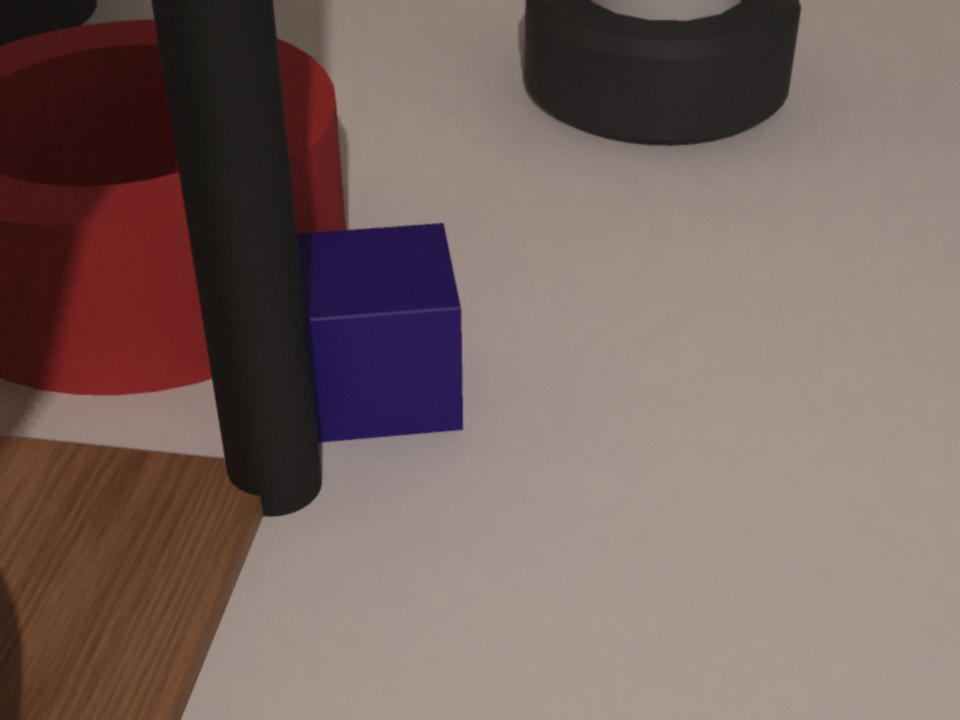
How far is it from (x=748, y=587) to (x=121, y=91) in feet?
0.724

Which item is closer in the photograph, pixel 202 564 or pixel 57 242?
pixel 202 564

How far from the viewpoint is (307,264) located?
1.005 feet

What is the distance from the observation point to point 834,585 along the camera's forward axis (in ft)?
0.906

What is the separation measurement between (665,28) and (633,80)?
19 mm

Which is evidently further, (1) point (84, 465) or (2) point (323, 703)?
(1) point (84, 465)

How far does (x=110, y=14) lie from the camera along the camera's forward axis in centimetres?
50.3

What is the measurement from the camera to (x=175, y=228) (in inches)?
11.91

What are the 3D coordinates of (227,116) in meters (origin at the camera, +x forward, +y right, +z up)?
(0.234, -0.044, 0.042)

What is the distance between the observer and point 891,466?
304 mm

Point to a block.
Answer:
(382, 331)

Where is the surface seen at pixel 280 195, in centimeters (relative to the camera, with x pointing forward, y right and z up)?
(24.9, -3.7, 3.0)

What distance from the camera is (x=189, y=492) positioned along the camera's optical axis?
11.41 inches

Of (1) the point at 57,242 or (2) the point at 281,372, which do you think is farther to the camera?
(1) the point at 57,242

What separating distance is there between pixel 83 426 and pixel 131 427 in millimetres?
11

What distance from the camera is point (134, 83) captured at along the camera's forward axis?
37.6cm

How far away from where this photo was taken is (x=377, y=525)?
29.0 cm

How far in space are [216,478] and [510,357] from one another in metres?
0.082
